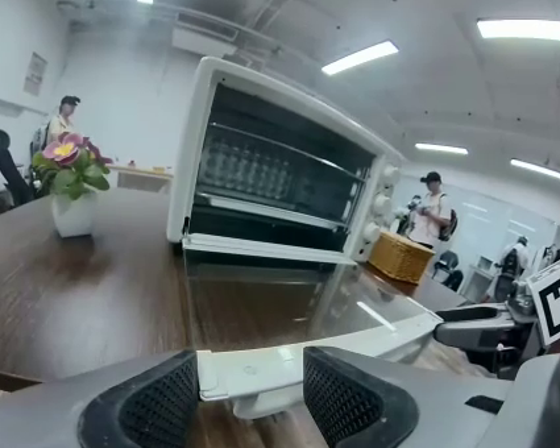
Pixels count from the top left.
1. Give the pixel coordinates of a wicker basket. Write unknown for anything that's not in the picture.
401,257
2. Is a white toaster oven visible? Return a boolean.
true
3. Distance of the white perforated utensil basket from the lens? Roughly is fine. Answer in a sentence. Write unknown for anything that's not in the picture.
unknown
